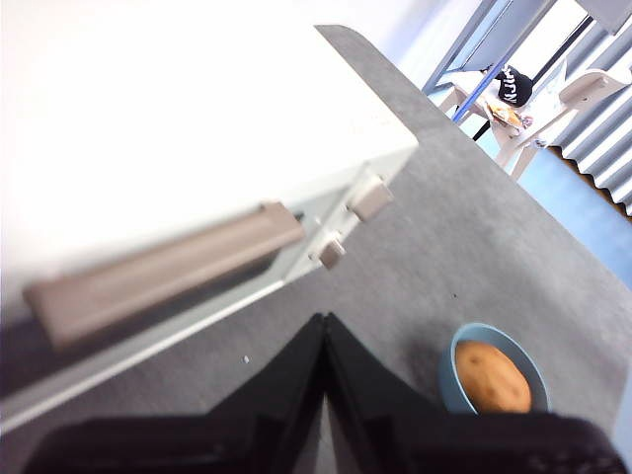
Depth estimate for the spot at pixel x=270, y=381, please. -> 0.090 meters.
The spot at pixel x=322, y=372 or the spot at pixel x=463, y=332: which one is farther away from the camera? -> The spot at pixel x=463, y=332.
Need the farther of the spot at pixel x=331, y=217 and the spot at pixel x=95, y=191 from the camera. -> The spot at pixel x=331, y=217.
